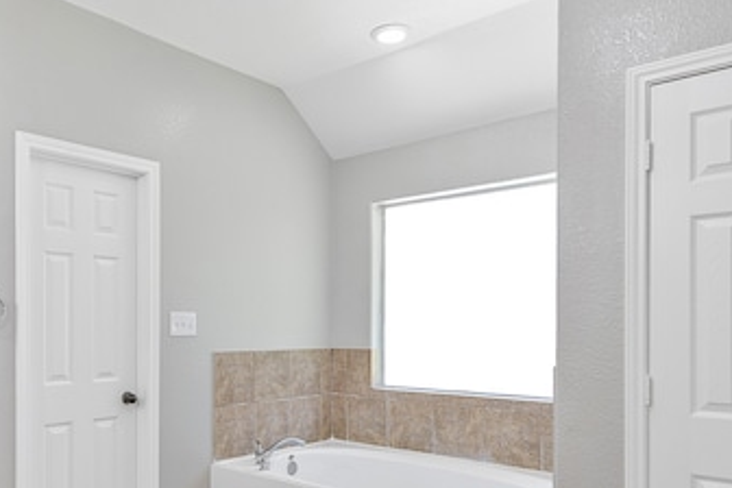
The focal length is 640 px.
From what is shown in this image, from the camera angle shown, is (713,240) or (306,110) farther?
(306,110)

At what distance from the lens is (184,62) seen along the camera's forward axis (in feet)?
10.8

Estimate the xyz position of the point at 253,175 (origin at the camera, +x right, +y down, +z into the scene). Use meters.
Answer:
(-0.65, -0.38, 3.64)

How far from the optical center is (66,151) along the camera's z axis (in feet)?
8.72

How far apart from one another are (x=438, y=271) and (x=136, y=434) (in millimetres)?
1985

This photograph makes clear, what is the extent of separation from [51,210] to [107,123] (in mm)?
489

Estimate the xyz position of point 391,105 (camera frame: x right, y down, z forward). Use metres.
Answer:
(0.11, -0.75, 3.76)

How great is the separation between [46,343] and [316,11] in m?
1.89

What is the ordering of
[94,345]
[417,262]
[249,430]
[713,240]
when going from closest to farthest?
1. [713,240]
2. [94,345]
3. [249,430]
4. [417,262]

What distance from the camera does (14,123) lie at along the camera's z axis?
97.5 inches

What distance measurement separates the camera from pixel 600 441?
216 centimetres

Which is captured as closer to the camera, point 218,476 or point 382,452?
point 218,476

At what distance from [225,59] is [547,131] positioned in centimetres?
170

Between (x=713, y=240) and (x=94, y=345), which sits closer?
(x=713, y=240)

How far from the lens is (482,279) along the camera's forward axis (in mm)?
3779

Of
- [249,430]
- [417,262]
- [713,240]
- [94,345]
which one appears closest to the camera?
[713,240]

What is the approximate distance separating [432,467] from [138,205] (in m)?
2.05

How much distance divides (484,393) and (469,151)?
1.34 m

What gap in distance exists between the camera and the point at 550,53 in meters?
3.27

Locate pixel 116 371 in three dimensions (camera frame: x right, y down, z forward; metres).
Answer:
(-1.19, 0.60, 2.87)

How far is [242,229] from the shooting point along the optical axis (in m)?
3.53

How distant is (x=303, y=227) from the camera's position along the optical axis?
3996 mm

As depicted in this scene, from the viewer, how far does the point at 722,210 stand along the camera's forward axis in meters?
2.08
